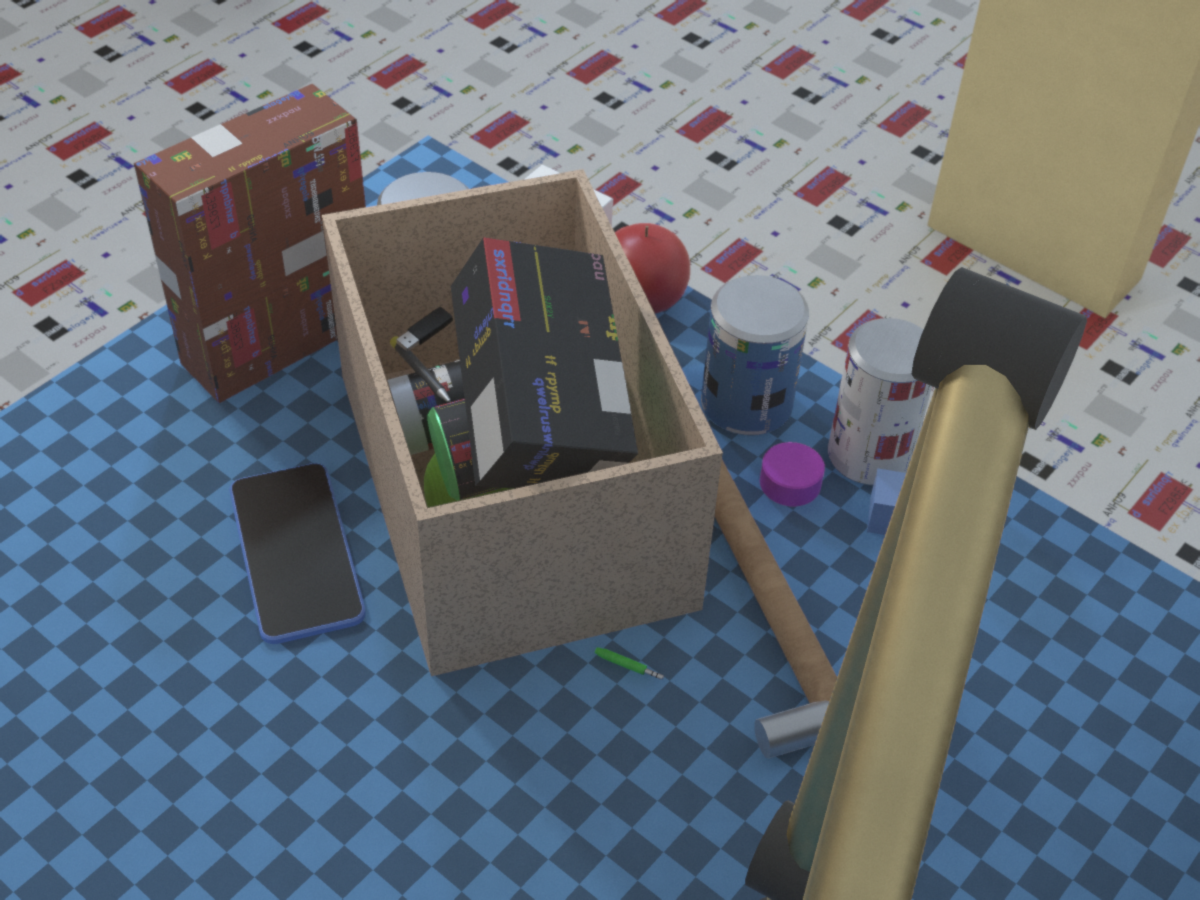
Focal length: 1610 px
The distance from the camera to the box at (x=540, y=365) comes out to 1.0 metres.
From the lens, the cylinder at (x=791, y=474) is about 1.2 metres away.
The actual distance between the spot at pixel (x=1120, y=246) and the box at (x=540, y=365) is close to 1.7 metres.
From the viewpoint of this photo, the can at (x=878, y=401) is 1.2 metres away.
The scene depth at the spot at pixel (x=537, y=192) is 1.2 metres.
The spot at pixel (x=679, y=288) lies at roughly 1.3 metres from the camera.
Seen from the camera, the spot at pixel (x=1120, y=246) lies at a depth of 2.5 metres.
